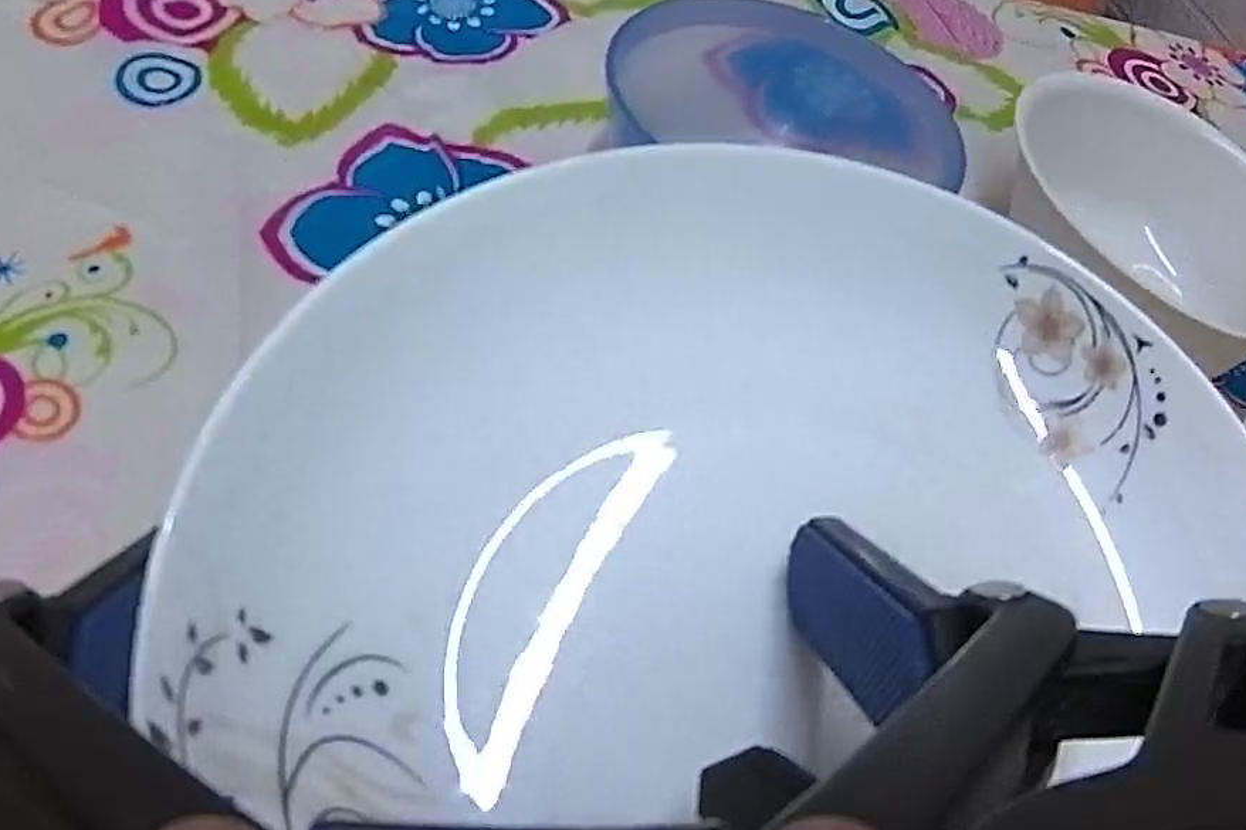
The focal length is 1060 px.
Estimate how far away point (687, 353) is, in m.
0.165
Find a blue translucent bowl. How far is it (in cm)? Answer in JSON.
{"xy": [700, 68], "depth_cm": 29.4}
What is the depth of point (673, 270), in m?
0.167
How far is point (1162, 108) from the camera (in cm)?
30.2
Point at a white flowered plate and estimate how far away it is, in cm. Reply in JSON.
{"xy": [478, 529], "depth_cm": 14.7}
